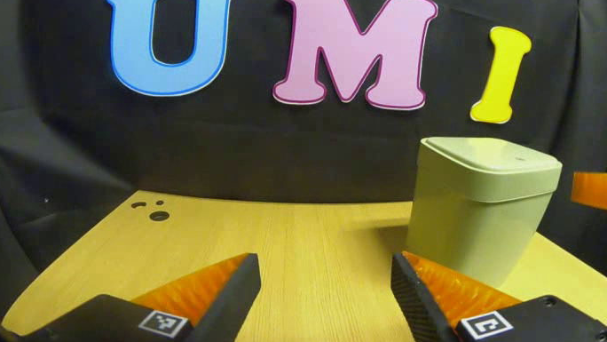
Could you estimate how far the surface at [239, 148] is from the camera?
598 millimeters, roughly.
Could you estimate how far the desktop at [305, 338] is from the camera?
346 millimeters, roughly.
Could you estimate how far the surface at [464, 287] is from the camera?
103 millimeters, roughly.
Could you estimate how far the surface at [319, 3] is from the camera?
450 millimeters, roughly.
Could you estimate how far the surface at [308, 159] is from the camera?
621 millimeters, roughly.
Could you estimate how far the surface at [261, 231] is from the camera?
613 millimeters, roughly.
